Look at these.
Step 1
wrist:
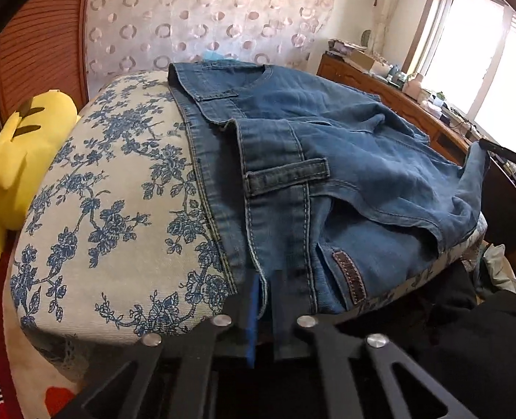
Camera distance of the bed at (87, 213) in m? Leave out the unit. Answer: 0.131
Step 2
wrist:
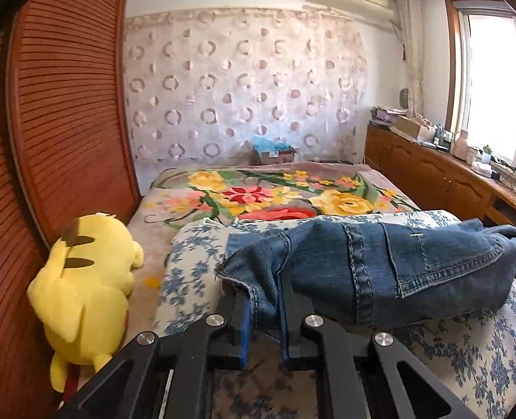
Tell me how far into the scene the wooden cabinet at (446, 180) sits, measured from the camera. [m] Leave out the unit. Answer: 1.228
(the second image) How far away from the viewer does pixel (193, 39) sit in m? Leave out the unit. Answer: 1.505
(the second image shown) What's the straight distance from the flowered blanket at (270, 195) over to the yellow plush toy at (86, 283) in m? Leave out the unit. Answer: 0.926
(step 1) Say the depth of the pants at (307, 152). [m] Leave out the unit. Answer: 0.154
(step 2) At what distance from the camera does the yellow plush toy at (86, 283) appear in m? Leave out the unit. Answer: 0.372
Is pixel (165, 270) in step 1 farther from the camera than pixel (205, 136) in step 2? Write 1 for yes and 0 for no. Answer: 0
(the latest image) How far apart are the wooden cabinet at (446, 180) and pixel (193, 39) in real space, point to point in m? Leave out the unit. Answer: 2.316
